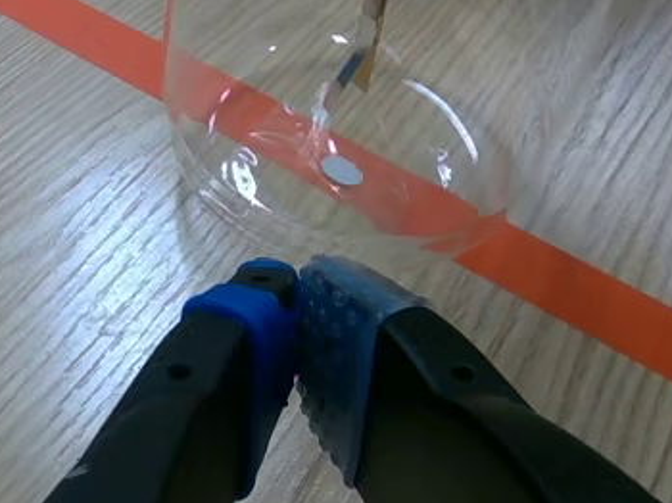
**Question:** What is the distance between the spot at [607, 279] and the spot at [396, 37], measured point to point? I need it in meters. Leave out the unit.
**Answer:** 0.098

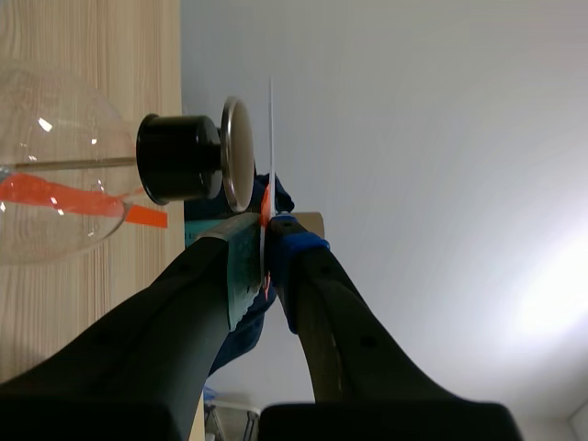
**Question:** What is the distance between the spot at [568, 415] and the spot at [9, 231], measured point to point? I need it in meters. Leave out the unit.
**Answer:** 2.769

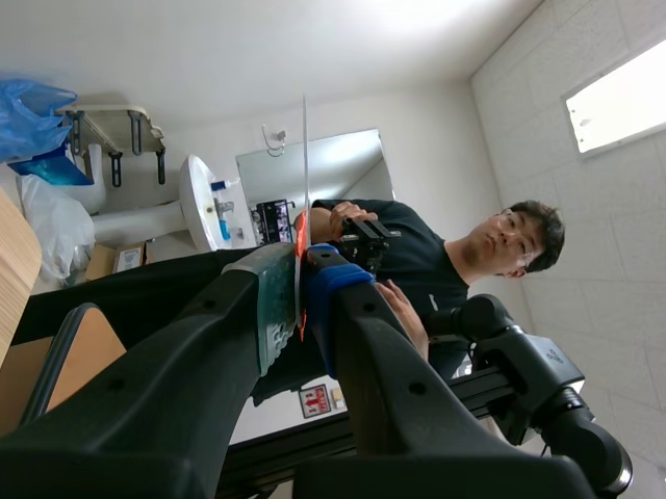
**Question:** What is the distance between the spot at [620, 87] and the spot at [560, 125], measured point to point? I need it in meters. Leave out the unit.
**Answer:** 0.358

